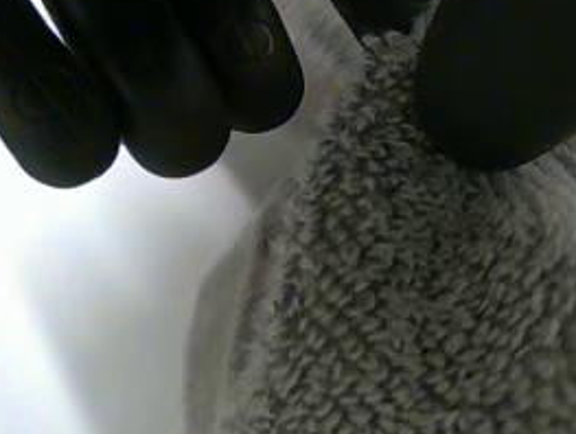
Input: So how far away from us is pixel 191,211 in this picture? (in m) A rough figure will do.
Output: Close to 0.23 m.
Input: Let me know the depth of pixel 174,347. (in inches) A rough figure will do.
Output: It's 8 in away.
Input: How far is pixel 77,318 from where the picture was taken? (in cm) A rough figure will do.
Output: About 22 cm from the camera.
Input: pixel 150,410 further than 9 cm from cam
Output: yes
